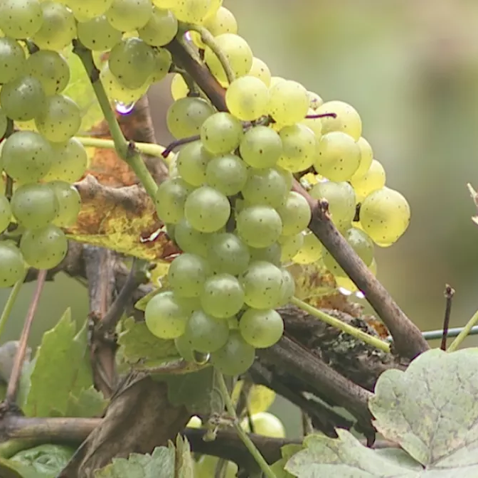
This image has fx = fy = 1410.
What depth would a depth sensor at the camera report for the green leaf @ (57,370)?
Answer: 414 mm
In the actual world, the grape cluster @ (259,201) is how far from the green grape @ (385,216)?
Answer: 43 mm
The green leaf @ (57,370) and point (3,71): distance?
Answer: 117 mm
How far does point (309,275) lie from the point of view of this shot?
Answer: 384 mm
quick q: the grape cluster @ (259,201) under 200 mm from the cam? (Y/N)
Answer: N
